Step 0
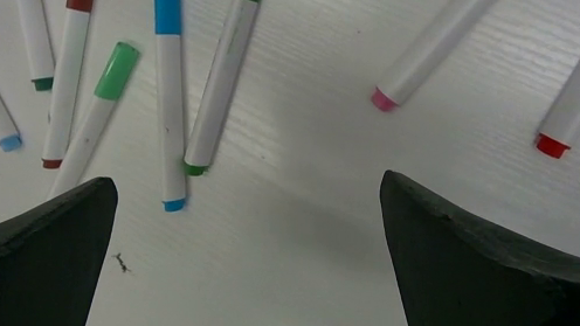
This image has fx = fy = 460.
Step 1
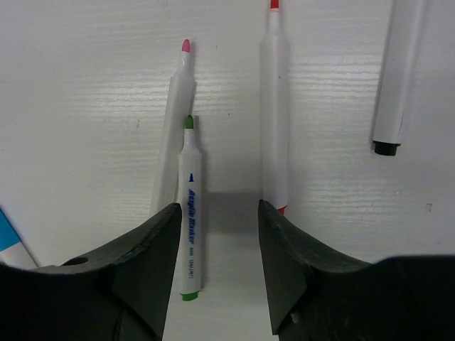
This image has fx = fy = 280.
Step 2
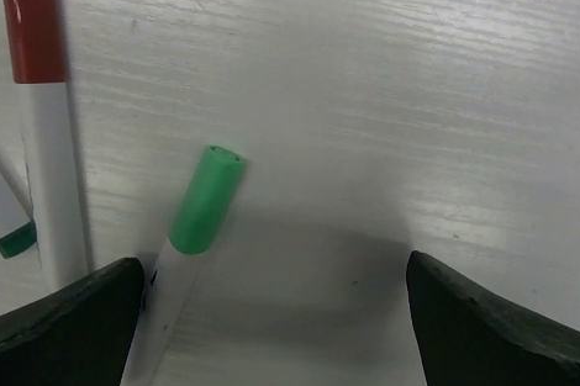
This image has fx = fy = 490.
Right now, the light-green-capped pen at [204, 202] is 3 centimeters from the gripper tips.
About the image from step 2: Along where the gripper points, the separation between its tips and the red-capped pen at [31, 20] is 3 centimeters.
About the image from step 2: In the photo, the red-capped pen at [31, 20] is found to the left of the gripper.
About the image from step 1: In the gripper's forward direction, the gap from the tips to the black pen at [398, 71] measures 4 centimeters.
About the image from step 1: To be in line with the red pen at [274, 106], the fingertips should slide 3 centimeters right.
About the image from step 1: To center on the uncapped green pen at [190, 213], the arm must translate left.
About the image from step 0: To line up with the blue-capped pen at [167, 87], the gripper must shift left.
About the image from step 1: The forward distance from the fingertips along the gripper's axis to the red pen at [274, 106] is 4 centimeters.
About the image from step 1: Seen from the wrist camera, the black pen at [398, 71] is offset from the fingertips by 9 centimeters right.
